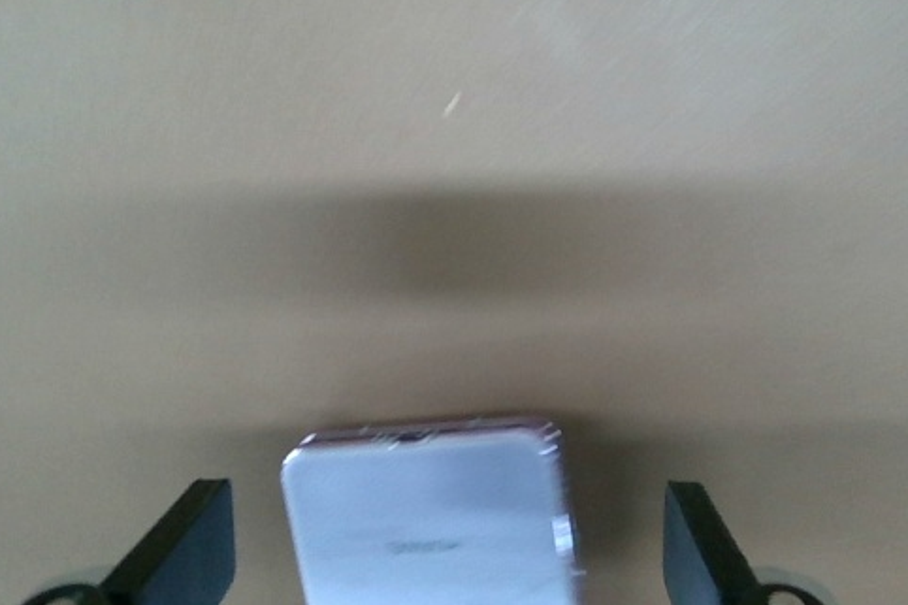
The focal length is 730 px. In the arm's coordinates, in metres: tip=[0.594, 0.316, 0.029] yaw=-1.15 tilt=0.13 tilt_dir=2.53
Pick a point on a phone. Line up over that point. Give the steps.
Phone: pixel (436, 556)
Spot straight below the gripper: (455, 482)
Error right in the image ≈ -0.005 m
Error up in the image ≈ -0.019 m
Image right, in the arm's axes = (cos(yaw), sin(yaw)) = (cos(-1.15), sin(-1.15)) = (0.408, -0.913)
Image up, in the arm's axes = (-sin(yaw), cos(yaw)) = (0.913, 0.408)
Move = error right * image right + error up * image up = -0.005 * (0.408, -0.913) + (-0.019) * (0.913, 0.408) = (-0.019, -0.003) m
Target = tip + move = (0.594, 0.316) + (-0.019, -0.003) = (0.575, 0.313) m
Distance to move = sqrt((-0.019)^2 + (-0.003)^2) = 0.019 m
Lined up to begin with (within 0.02 m)? 0.019 < 0.02, so yes
